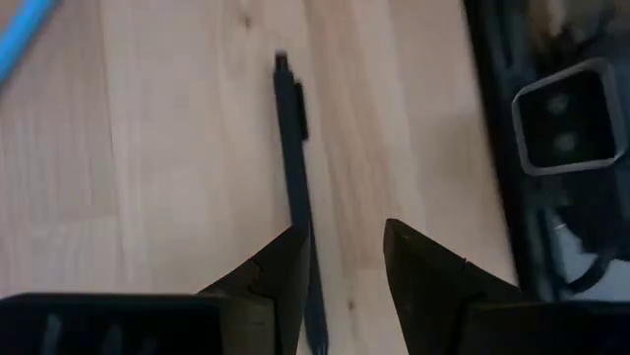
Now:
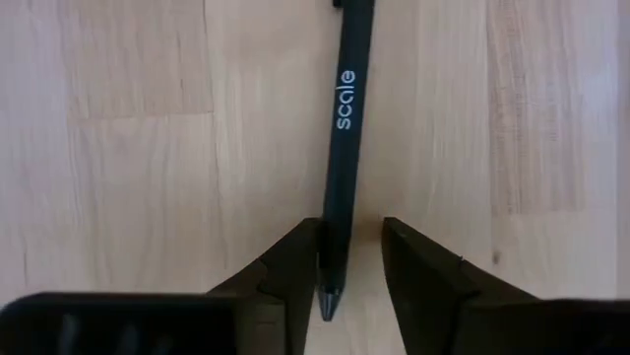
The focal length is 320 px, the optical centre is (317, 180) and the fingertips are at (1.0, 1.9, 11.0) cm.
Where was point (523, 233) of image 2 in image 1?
[367, 283]
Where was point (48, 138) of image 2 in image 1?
out of view
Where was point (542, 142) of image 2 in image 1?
[371, 217]
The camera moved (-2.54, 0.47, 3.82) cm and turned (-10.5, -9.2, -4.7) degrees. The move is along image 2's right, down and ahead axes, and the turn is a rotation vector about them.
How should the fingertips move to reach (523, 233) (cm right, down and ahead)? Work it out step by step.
In image 1: (367, 283)
Lens distortion: small
Without the rotation = (367, 283) rotated by (10.5, 9.2, 4.7) degrees = (412, 229)
Shift in x = 412 - 523 = -111 px
Pixels from centre = 412 - 317 = 95 px
Depth = (focal length * move right - pixels from centre * move ahead) / shift = (320 * (-2.54) - 95 * 3.82) / (-111) = (-812.8 - 362.9) / (-111) = -1175.7 / (-111) = 10.6 cm
Right of the camera = (x - centre x) * depth / focal length = (523 - 317) * 10.6 / 320 = 6.8 cm
Down from the camera = (y - centre y) * depth / focal length = (233 - 180) * 10.6 / 320 = 1.8 cm
From the fingertips = (right, down, depth) - fingertips = (6.8, 1.8, 10.6) - (1.0, 1.9, 11.0) = (5.8, -0.1, -0.4) cm
Is that point where the fingertips would close? no
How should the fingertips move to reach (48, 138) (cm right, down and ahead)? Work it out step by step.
In image 1: out of view, so can't triangulate
Depth by eye: about 9.7 cm
Right of the camera = (x - centre x) * depth / focal length = (48 - 317) * 9.7 / 320 = -8.2 cm
Down from the camera = (y - centre y) * depth / focal length = (138 - 180) * 9.7 / 320 = -1.3 cm
From the fingertips = (right, down, depth) - fingertips = (-8.2, -1.3, 9.7) - (1.0, 1.9, 11.0) = (-9.2, -3.2, -1.3) cm
Is that point where the fingertips would close? no
